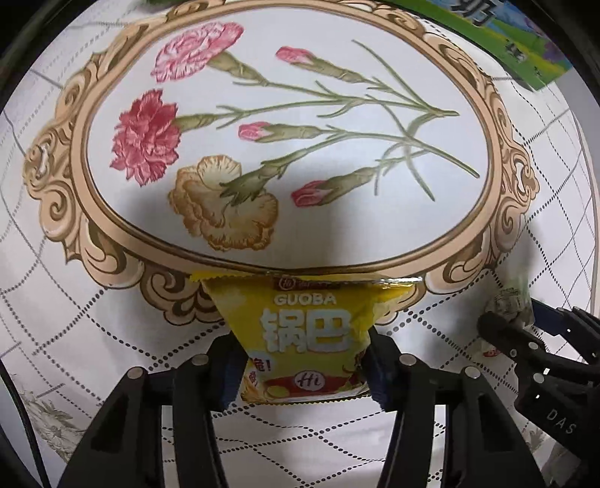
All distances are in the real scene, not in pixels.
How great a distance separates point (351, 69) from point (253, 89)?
0.04m

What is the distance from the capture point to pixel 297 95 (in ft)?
0.26

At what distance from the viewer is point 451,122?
0.08 meters

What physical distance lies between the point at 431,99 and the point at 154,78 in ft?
0.44

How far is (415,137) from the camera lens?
3.36 inches

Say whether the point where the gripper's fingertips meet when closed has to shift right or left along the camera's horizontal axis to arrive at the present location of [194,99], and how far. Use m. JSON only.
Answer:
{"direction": "left", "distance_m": 0.045}

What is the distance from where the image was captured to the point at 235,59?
2.84 inches

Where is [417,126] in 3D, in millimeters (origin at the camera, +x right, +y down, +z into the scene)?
(54, -58, 84)

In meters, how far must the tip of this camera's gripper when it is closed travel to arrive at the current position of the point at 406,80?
0.14

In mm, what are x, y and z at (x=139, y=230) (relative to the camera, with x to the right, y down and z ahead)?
(-76, -11, 91)

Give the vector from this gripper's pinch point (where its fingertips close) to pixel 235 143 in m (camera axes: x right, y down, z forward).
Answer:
(-0.025, -0.078, -0.047)

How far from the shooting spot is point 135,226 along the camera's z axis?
0.297ft

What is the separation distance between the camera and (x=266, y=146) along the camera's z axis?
3.32 inches

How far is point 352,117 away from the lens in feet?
0.27

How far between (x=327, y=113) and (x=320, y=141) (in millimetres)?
13

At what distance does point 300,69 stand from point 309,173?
48 mm

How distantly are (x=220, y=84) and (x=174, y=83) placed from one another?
0.081 feet

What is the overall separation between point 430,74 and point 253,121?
93 millimetres

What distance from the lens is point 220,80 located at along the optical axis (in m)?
0.07

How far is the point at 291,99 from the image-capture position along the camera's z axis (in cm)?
7.9

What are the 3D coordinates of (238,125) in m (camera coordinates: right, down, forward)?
(-0.024, -0.051, 0.081)
